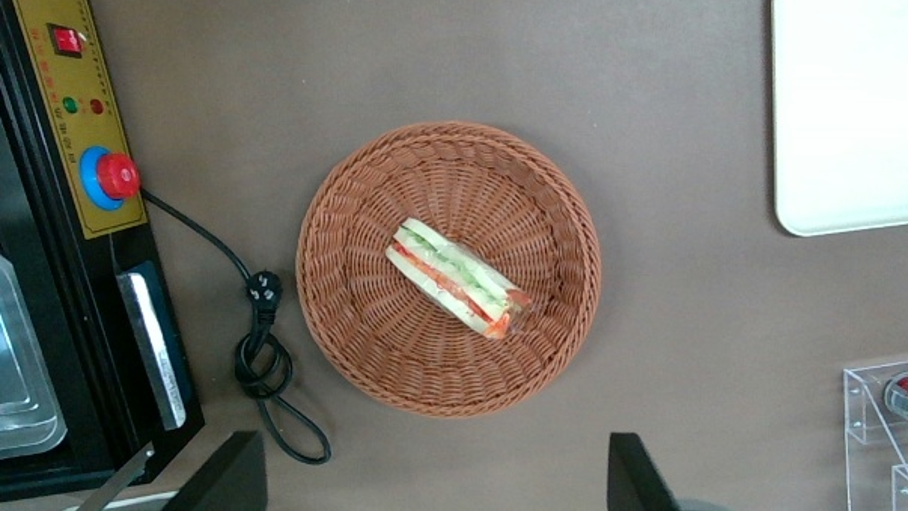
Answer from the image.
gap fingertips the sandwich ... 0.356 meters.
